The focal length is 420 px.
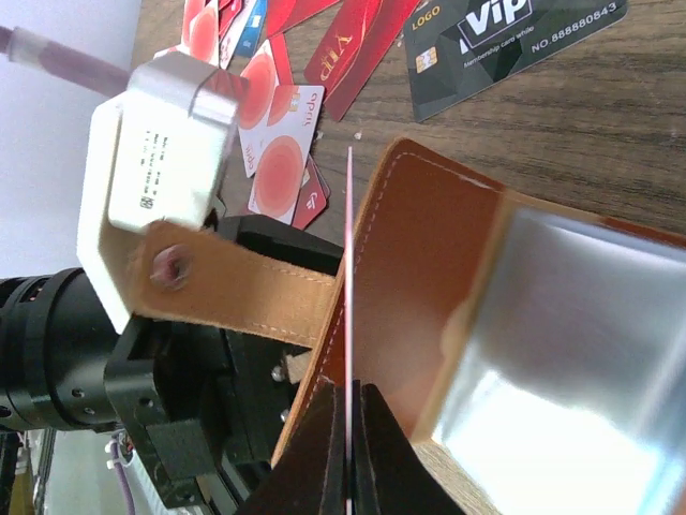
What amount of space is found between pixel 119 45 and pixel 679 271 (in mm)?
693

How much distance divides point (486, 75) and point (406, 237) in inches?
3.70

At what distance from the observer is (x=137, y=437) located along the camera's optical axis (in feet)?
0.38

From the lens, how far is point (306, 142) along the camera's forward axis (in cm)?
25.2

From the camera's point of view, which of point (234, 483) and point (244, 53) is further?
point (244, 53)

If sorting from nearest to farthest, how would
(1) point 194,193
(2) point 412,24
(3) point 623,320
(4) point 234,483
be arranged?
(1) point 194,193
(3) point 623,320
(2) point 412,24
(4) point 234,483

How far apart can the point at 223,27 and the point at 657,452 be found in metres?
0.38

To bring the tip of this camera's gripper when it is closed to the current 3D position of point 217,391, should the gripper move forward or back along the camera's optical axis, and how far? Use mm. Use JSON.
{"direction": "forward", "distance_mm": 36}

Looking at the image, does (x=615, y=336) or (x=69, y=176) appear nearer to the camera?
(x=615, y=336)

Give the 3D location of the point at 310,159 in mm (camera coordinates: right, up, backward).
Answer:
(-18, 58, -248)

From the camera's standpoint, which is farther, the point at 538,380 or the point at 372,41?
the point at 372,41

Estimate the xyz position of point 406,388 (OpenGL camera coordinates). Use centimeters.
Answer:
(2.4, -4.7, -15.0)

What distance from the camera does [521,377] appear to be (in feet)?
0.48

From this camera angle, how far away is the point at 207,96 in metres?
0.10

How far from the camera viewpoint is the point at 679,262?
0.12 metres

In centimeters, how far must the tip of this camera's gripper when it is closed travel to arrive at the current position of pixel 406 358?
5.2

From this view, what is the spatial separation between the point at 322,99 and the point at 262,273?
160 millimetres

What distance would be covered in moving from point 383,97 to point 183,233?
0.466 feet

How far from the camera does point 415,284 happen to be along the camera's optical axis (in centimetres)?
12.9

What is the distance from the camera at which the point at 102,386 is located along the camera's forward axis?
0.442 feet

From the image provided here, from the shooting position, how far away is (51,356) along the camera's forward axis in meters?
0.13

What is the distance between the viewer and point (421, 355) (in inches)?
5.80

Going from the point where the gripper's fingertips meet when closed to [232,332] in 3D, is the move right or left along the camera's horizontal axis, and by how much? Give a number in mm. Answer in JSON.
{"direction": "left", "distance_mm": 33}

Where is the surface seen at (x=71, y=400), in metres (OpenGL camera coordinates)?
(-0.089, -0.047, -0.136)

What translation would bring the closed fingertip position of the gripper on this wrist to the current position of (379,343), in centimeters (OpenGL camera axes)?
(1.1, 0.7, -3.6)

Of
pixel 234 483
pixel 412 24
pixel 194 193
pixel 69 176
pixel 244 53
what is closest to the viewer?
pixel 194 193

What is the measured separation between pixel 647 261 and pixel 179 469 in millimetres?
151
